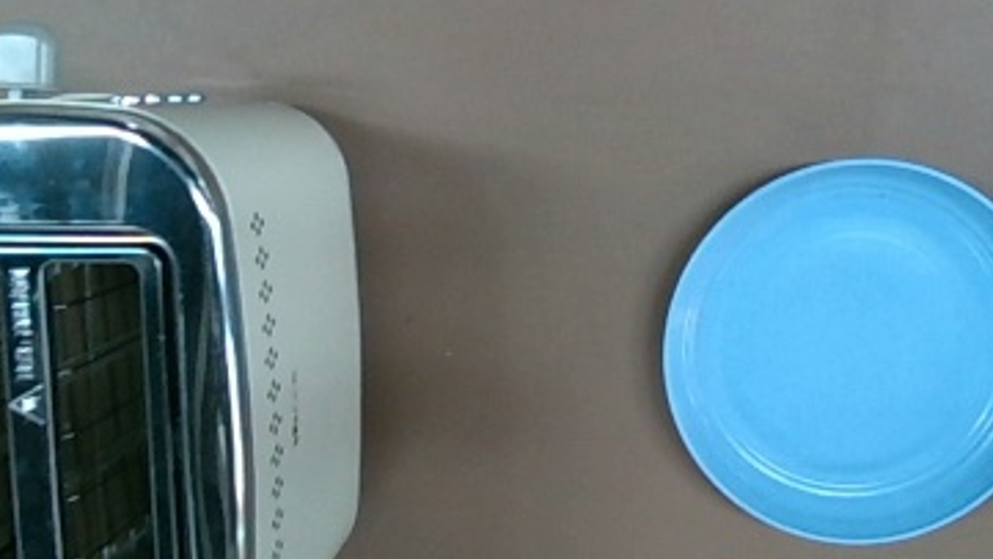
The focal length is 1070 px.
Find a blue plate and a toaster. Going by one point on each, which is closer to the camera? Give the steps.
Blue plate: at (862, 331), depth ~ 54.9 cm
Toaster: at (92, 293), depth ~ 39.7 cm
Compare the depths: 39.7 < 54.9
Closer to the camera: toaster
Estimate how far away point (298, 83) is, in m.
0.55
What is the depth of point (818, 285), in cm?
54.6
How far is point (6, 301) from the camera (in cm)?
37.7
